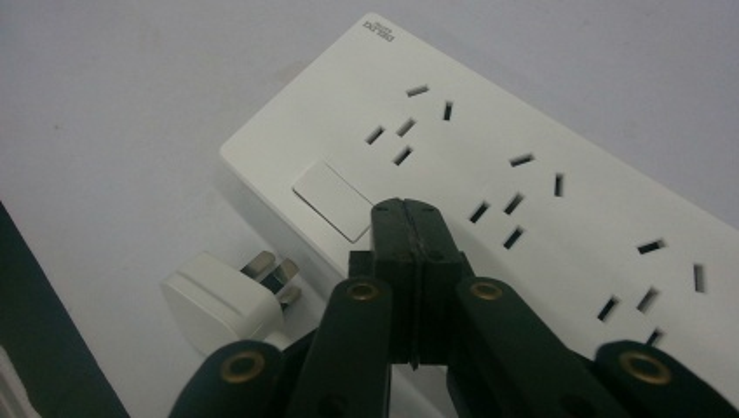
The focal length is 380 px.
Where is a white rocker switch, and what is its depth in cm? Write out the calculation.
Position in the image: (337, 199)
Endpoints: (323, 216), (350, 185)
Size in pixels = √((350 - 323)² + (216 - 185)²) = 41 px
Physical size ≈ 1.4 cm
Depth = focal length · physical size / size in pixels = 380 · 1.4 / 41 = 13.0 cm
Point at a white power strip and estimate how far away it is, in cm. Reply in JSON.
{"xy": [541, 183], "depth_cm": 11.9}
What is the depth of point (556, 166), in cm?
12.0
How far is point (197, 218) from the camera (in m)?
0.156
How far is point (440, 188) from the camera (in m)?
0.122
